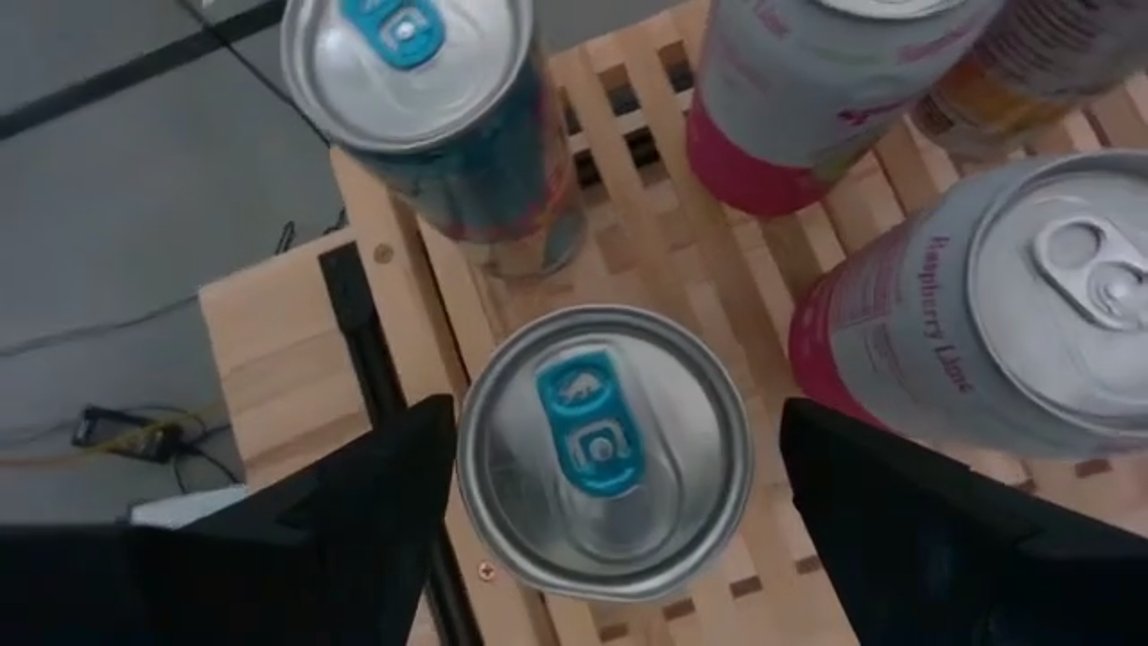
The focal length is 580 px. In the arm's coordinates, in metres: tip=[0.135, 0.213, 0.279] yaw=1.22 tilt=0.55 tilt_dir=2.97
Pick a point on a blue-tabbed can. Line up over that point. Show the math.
Blue-tabbed can: pixel (605, 451)
Where the gripper would land: (631, 430)
Gap right in the image ≈ -0.004 m
Gap up in the image ≈ -0.004 m
Image right, in the arm's axes = (cos(yaw), sin(yaw)) = (cos(1.22), sin(1.22)) = (0.344, 0.939)
Image up, in the arm's axes = (-sin(yaw), cos(yaw)) = (-0.939, 0.344)
Move = gap right × image right + gap up × image up = -0.004 × (0.344, 0.939) + (-0.004) × (-0.939, 0.344) = (0.002, -0.005) m
Goal = tip + move = (0.135, 0.213) + (0.002, -0.005) = (0.137, 0.208) m
Distance to move = √(0.002² + (-0.005)²) = 0.005 m
Lined up to begin with (within 0.02 m)? 0.005 < 0.02, so yes
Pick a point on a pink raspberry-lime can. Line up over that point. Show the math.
Pink raspberry-lime can: pixel (1005, 305)
Where the gripper would land: (631, 430)
Gap right in the image ≈ 0.073 m
Gap up in the image ≈ 0.024 m
Image right, in the arm's axes = (cos(yaw), sin(yaw)) = (cos(1.22), sin(1.22)) = (0.344, 0.939)
Image up, in the arm's axes = (-sin(yaw), cos(yaw)) = (-0.939, 0.344)
Move = gap right × image right + gap up × image up = 0.073 × (0.344, 0.939) + 0.024 × (-0.939, 0.344) = (0.003, 0.077) m
Goal = tip + move = (0.135, 0.213) + (0.003, 0.077) = (0.138, 0.290) m
Distance to move = √(0.003² + 0.077²) = 0.077 m
Lined up to begin with (within 0.02 m)? 0.077 ≥ 0.02, so no
